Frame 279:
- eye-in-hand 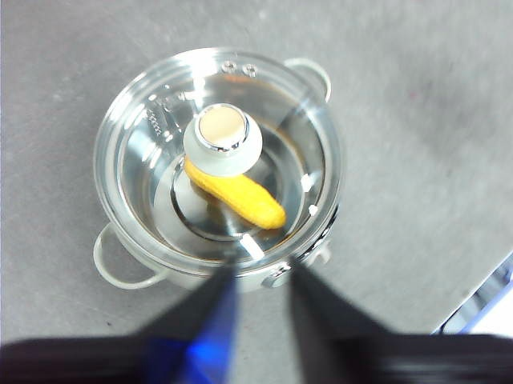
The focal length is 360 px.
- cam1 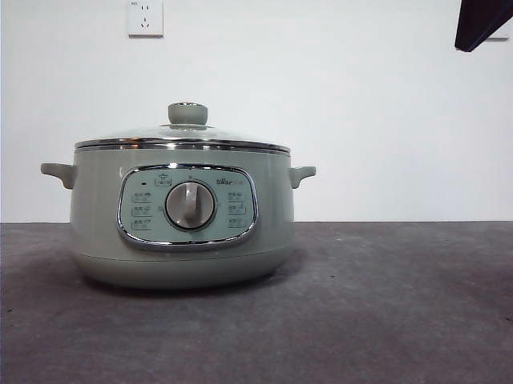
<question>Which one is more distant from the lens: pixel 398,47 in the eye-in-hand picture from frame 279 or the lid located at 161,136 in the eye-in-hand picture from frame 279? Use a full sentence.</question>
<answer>Of the two, pixel 398,47 in the eye-in-hand picture from frame 279 and the lid located at 161,136 in the eye-in-hand picture from frame 279, the farther is pixel 398,47 in the eye-in-hand picture from frame 279.</answer>
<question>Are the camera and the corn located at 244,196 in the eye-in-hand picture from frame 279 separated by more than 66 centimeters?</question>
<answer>no</answer>
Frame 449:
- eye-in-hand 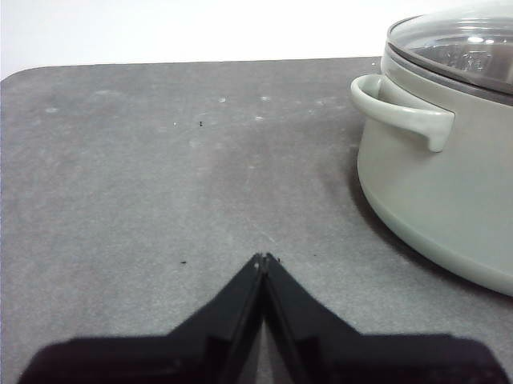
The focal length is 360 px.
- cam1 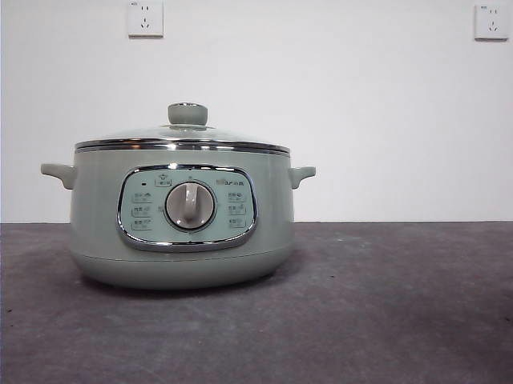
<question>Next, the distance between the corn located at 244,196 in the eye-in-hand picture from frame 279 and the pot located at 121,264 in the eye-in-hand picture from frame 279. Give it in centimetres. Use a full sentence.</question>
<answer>The vector from the corn located at 244,196 in the eye-in-hand picture from frame 279 to the pot located at 121,264 in the eye-in-hand picture from frame 279 has a length of 18.8 centimeters.</answer>
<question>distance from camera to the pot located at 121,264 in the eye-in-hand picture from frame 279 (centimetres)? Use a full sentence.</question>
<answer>Along the camera's viewing axis, the pot located at 121,264 in the eye-in-hand picture from frame 279 is 45.0 centimeters out.</answer>
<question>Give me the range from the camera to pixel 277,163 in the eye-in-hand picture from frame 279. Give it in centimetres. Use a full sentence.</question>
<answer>The depth of pixel 277,163 in the eye-in-hand picture from frame 279 is 46.0 centimeters.</answer>
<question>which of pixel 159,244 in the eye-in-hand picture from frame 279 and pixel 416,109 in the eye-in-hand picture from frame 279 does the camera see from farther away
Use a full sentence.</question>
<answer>Of the pair pixel 159,244 in the eye-in-hand picture from frame 279 and pixel 416,109 in the eye-in-hand picture from frame 279, the one farther out is pixel 416,109 in the eye-in-hand picture from frame 279.</answer>
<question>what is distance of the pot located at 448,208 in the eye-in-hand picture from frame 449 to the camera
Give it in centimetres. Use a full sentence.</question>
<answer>Seen from the camera, the pot located at 448,208 in the eye-in-hand picture from frame 449 lies at a depth of 22.4 centimeters.</answer>
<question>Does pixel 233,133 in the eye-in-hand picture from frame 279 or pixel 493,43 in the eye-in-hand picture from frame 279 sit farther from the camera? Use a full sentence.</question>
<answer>Of the pair pixel 233,133 in the eye-in-hand picture from frame 279 and pixel 493,43 in the eye-in-hand picture from frame 279, the one farther out is pixel 493,43 in the eye-in-hand picture from frame 279.</answer>
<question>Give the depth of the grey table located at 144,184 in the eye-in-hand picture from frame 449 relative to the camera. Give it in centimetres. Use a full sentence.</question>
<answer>The estimated depth of the grey table located at 144,184 in the eye-in-hand picture from frame 449 from the camera is 35.8 centimeters.</answer>
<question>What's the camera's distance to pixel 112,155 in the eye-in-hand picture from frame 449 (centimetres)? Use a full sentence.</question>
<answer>The distance between the lens and pixel 112,155 in the eye-in-hand picture from frame 449 is 40.5 centimeters.</answer>
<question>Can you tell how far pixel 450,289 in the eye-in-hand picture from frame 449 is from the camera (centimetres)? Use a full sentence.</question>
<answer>The depth of pixel 450,289 in the eye-in-hand picture from frame 449 is 25.1 centimeters.</answer>
